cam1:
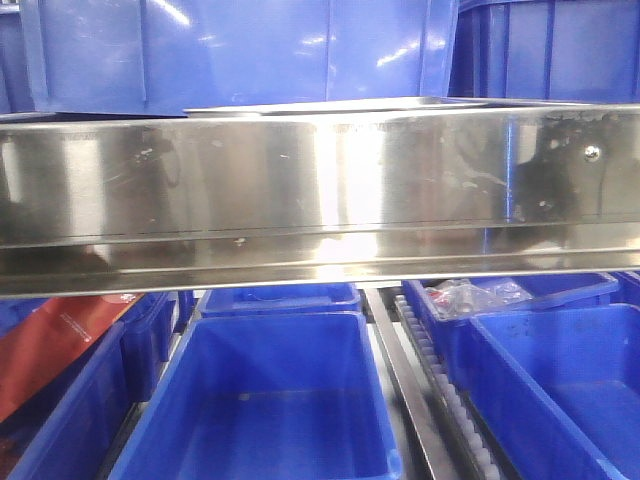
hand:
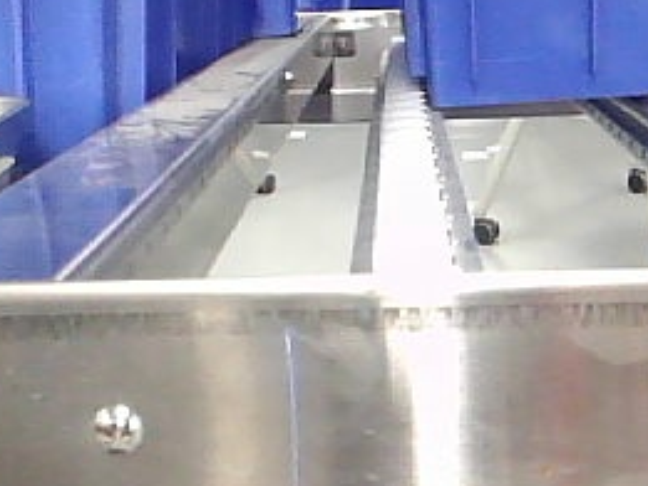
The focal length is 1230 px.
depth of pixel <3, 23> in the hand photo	19.0 in
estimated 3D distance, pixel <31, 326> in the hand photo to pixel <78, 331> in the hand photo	0.3 in
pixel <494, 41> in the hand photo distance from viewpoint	27.6 in
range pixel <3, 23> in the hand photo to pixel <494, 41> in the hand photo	12.3 in
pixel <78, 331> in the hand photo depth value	8.7 in
